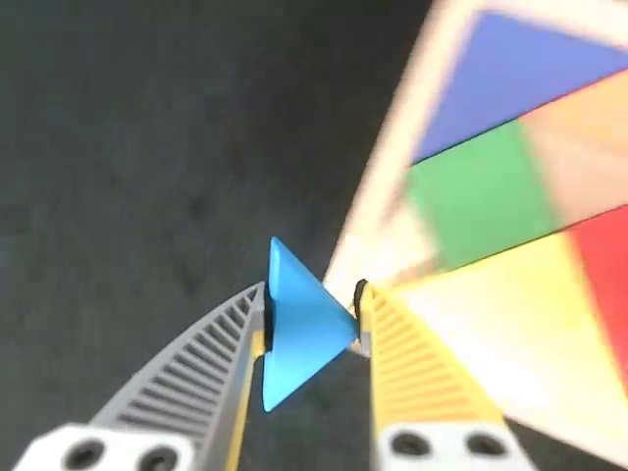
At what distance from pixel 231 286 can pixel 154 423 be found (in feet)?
0.296

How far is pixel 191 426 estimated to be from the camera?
0.079m

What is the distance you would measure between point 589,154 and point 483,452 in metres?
0.099

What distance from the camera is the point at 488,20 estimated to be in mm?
134

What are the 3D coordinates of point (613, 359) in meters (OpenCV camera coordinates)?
(0.096, 0.040, 0.138)

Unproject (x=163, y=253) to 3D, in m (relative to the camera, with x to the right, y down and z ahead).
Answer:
(-0.055, 0.009, 0.174)

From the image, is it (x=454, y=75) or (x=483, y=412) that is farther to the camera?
(x=454, y=75)

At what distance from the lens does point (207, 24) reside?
0.509ft

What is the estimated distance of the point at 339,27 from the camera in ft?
0.475

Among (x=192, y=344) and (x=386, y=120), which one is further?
(x=386, y=120)

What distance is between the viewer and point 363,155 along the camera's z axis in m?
0.149

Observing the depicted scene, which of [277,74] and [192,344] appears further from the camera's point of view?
[277,74]

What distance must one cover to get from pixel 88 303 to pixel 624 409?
19.8 centimetres

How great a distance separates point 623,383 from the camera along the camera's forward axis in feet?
0.452

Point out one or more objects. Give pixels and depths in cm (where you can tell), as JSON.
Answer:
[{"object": "wooden tray", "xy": [388, 162], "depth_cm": 14.7}, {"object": "green square", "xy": [476, 191], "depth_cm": 14.2}, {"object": "yellow triangle", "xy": [510, 325], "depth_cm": 14.4}, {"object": "blue triangle", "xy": [299, 335]}]

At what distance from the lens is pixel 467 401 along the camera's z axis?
0.281 feet

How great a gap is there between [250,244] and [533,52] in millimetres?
109

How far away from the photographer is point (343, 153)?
0.494ft
